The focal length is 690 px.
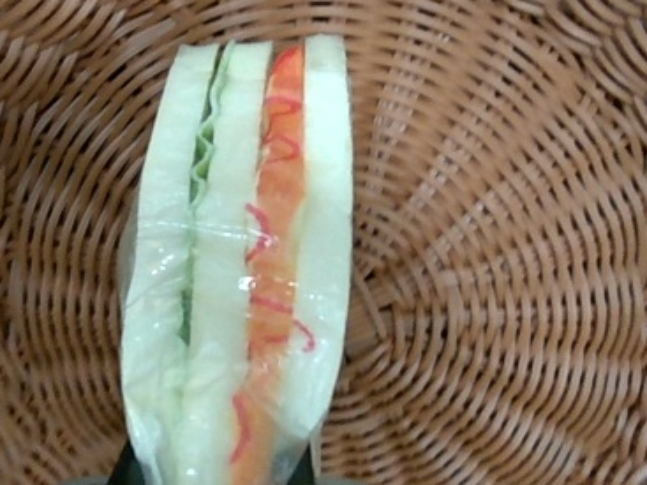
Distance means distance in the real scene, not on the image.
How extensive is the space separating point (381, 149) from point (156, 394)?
109 mm

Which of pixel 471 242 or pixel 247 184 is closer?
pixel 247 184

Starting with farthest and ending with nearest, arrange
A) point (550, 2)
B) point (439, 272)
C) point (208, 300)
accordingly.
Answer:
point (439, 272) > point (550, 2) > point (208, 300)

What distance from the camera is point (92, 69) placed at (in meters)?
0.206

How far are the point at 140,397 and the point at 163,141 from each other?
57mm

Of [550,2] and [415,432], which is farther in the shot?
[415,432]

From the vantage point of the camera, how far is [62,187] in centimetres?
21.6

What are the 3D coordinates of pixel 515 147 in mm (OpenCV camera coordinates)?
(58, -29, 211)

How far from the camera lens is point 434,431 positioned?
23.5 cm

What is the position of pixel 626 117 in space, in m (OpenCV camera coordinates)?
(0.092, -0.038, 0.213)

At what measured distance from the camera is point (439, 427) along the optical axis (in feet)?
0.773

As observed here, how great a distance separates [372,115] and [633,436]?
0.455 feet

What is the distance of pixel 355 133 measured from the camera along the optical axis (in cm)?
20.9

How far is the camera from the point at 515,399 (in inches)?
9.14

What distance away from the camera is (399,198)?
0.214 meters

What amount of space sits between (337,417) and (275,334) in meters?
0.102

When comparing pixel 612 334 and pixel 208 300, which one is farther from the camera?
pixel 612 334

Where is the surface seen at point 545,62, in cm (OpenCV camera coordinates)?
(6.6, -5.4, 20.9)

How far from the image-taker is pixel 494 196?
0.705 ft

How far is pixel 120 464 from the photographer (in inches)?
5.15

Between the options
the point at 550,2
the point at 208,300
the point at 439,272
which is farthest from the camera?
the point at 439,272

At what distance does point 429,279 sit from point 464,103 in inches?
2.19

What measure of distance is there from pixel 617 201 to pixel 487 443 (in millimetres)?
91
